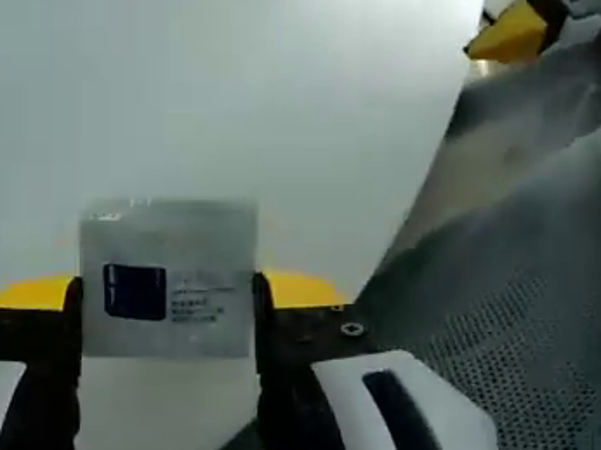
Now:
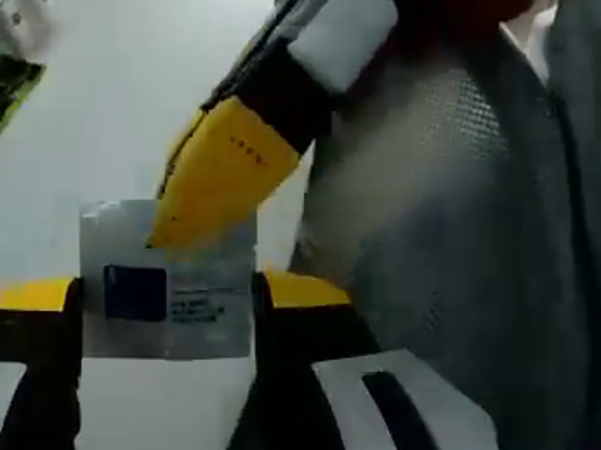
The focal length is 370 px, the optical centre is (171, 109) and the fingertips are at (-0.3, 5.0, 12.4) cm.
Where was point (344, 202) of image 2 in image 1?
[468, 165]
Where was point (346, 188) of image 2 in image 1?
[473, 152]
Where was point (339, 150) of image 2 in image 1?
[485, 113]
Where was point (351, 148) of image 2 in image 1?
[494, 115]
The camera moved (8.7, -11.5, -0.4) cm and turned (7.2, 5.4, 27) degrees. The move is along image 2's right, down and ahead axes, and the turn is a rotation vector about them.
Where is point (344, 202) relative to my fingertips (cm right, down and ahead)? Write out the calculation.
Same point in image 1: (468, 165)
Lens distortion: too large to triangulate
Estimated depth ≈ 24.1 cm
Right of the camera ≈ 12.6 cm
Down from the camera ≈ 6.7 cm
Offset = (right, down, depth) - fingertips = (12.6, 6.7, 24.1) - (-0.3, 5.0, 12.4) = (12.9, 1.7, 11.7) cm
Would the fingertips close on that exact spot? no
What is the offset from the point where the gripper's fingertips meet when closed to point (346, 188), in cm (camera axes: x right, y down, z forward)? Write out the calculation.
Same point in image 1: (473, 152)
Lens distortion: too large to triangulate
Estimated depth ≈ 24.7 cm
Right of the camera ≈ 12.9 cm
Down from the camera ≈ 5.8 cm
Offset = (right, down, depth) - fingertips = (12.9, 5.8, 24.7) - (-0.3, 5.0, 12.4) = (13.2, 0.8, 12.3) cm
Would the fingertips close on that exact spot? no
